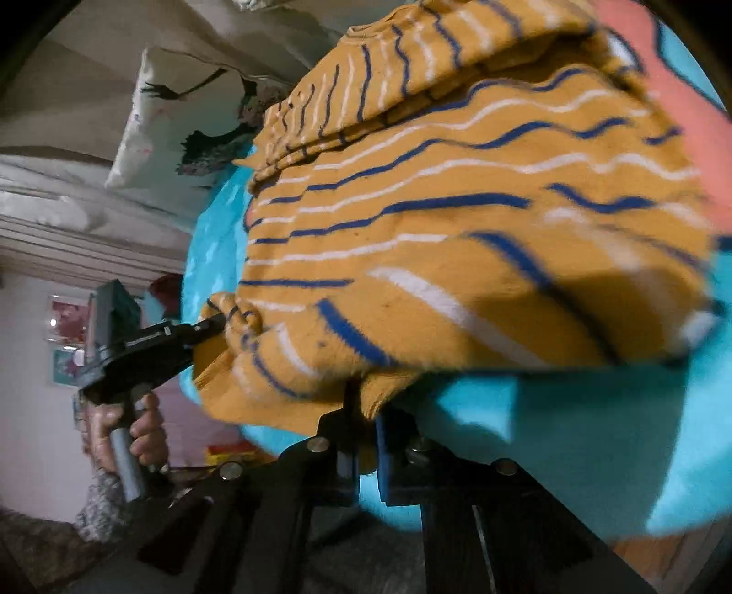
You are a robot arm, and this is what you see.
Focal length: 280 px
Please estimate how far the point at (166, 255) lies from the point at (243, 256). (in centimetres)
90.3 cm
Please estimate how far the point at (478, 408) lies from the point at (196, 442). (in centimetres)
209.9 cm
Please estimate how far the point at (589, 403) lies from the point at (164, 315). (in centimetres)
154.0 cm
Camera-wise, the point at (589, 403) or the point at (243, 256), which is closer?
the point at (589, 403)
